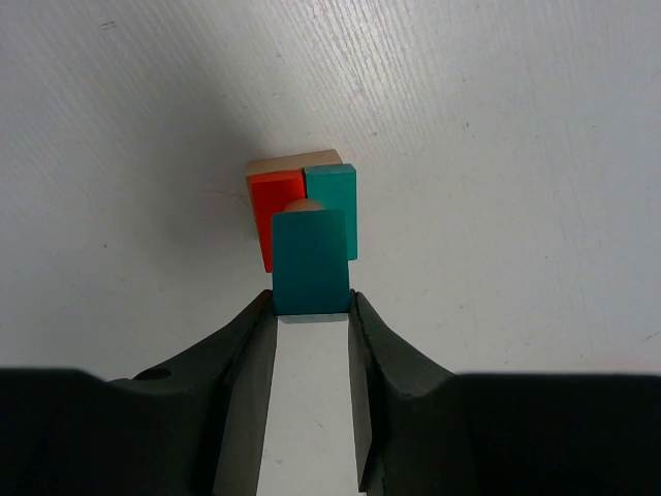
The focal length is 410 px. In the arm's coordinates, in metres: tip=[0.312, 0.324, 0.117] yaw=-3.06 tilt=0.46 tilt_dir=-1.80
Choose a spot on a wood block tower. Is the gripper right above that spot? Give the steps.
Wood block tower: pixel (294, 186)
Spot straight below the gripper: (313, 299)
Offset right in the image: about -0.001 m
Offset up in the image: about 0.024 m
Image right, in the arm's axes = (cos(yaw), sin(yaw)) = (cos(-3.06), sin(-3.06)) = (-0.997, -0.082)
Image up, in the arm's axes = (-sin(yaw), cos(yaw)) = (0.082, -0.997)
Move = offset right * image right + offset up * image up = -0.001 * (-0.997, -0.082) + 0.024 * (0.082, -0.997) = (0.003, -0.024) m
Target = tip + move = (0.312, 0.324) + (0.003, -0.024) = (0.315, 0.300) m
Length of the move = sqrt(0.003^2 + (-0.024)^2) = 0.024 m
Lined up (within 0.02 m)? 0.024 >= 0.02, so no
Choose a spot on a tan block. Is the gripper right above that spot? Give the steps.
Tan block: pixel (294, 159)
Spot straight below the gripper: (313, 299)
Offset right in the image: about 0.001 m
Offset up in the image: about 0.031 m
Image right, in the arm's axes = (cos(yaw), sin(yaw)) = (cos(-3.06), sin(-3.06)) = (-0.997, -0.082)
Image up, in the arm's axes = (-sin(yaw), cos(yaw)) = (0.082, -0.997)
Move = offset right * image right + offset up * image up = 0.001 * (-0.997, -0.082) + 0.031 * (0.082, -0.997) = (0.002, -0.031) m
Target = tip + move = (0.312, 0.324) + (0.002, -0.031) = (0.314, 0.293) m
Length of the move = sqrt(0.002^2 + (-0.031)^2) = 0.031 m
Lined up (within 0.02 m)? 0.031 >= 0.02, so no
